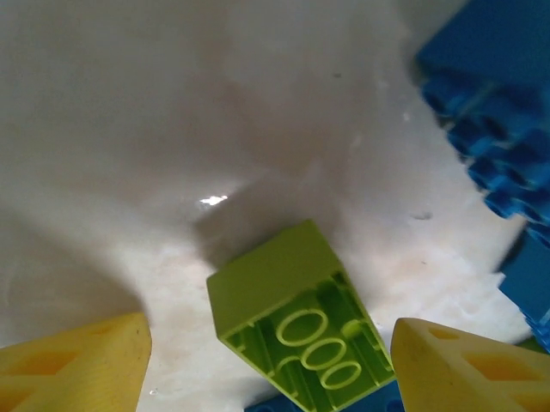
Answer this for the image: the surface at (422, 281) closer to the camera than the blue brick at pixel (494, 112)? nope
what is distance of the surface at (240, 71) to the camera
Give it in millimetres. 67 mm
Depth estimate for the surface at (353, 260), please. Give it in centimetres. 10.8 cm
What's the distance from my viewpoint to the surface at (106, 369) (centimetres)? 7.1 cm
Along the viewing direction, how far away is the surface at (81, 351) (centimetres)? 6.9 cm
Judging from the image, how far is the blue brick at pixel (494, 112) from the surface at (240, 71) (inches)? 1.9 in
